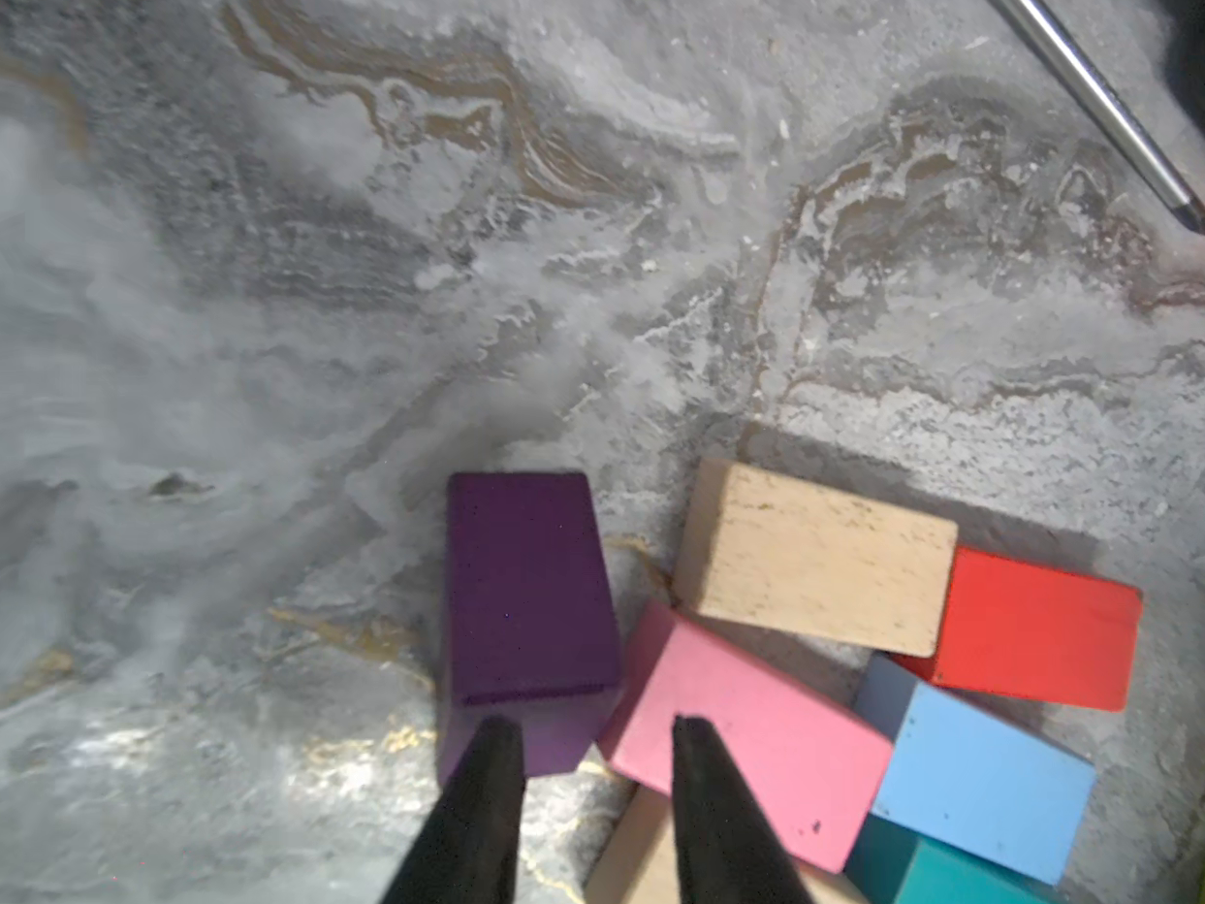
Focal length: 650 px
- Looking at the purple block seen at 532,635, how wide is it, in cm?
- 2.9 centimeters, roughly.
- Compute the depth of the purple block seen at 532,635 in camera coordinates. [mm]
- That's 110 millimeters.
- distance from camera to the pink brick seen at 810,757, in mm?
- 139 millimeters or so.
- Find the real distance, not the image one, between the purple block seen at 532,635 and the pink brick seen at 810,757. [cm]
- About 7.2 centimeters.
